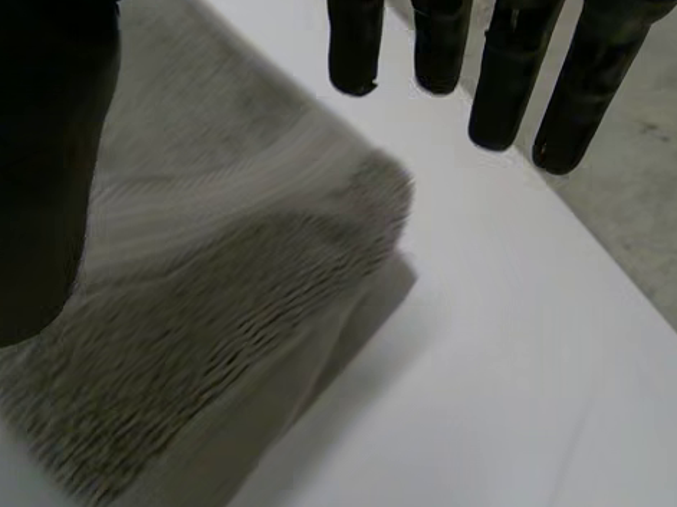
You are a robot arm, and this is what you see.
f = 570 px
Q: Checking: how far is the surface at (x=360, y=435) from the surface at (x=9, y=497)? (Unit: cm) Leave out the unit.
A: 12.2
Q: Find the depth of the surface at (x=611, y=299). (Unit: cm) Leave out the unit.
A: 50.5
Q: please estimate depth for the surface at (x=407, y=412)
(Unit: cm) Leave out the unit.
A: 24.1
Q: Tell me the distance between the camera and the surface at (x=459, y=466). (Unit: cm) Leave out the unit.
A: 24.2
Q: Tell me the distance between the camera and the surface at (x=360, y=435). (Unit: cm) Leave out the unit.
A: 21.7
